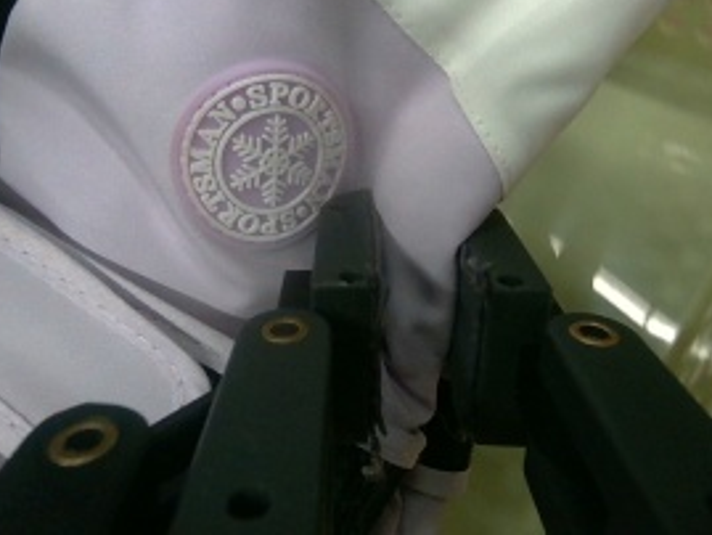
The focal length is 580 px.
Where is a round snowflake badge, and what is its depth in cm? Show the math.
Position in the image: (263, 160)
Opposite edges: (204, 215), (324, 95)
Apparent size = √((324 - 204)² + (215 - 95)²) = 170 px
True size ≈ 2.5 cm
Distance = focal length × true size / apparent size = 580 × 2.5 / 170 = 8.5 cm
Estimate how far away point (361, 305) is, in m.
0.072
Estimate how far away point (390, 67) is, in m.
0.085
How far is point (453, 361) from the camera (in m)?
0.087
